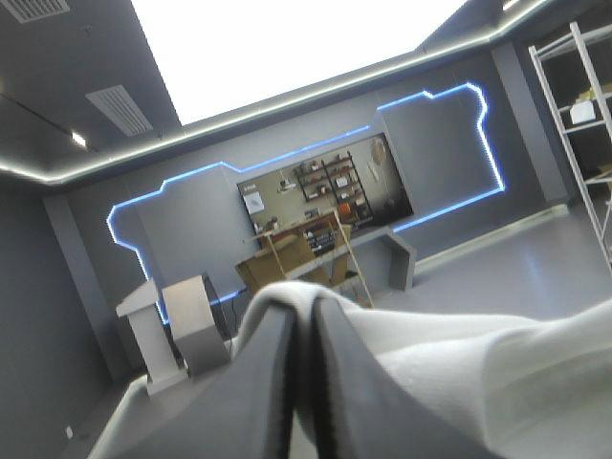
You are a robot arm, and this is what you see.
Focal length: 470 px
Check whether the distance from the camera to the spot at pixel <113, 159> is below 1000 cm. Write 1 for yes and 0 for no. Answer: 1
The spot at pixel <355, 107> and the spot at pixel <290, 309>: which of them is farther from the lens? Answer in a sentence. Answer: In terms of distance to the camera, between the spot at pixel <355, 107> and the spot at pixel <290, 309> the larger belongs to the spot at pixel <355, 107>.
Measure how far the spot at pixel <262, 156> and the spot at pixel <14, 358> are from each other. (in cm) Answer in a sentence. Answer: The actual distance between the spot at pixel <262, 156> and the spot at pixel <14, 358> is close to 319 cm.
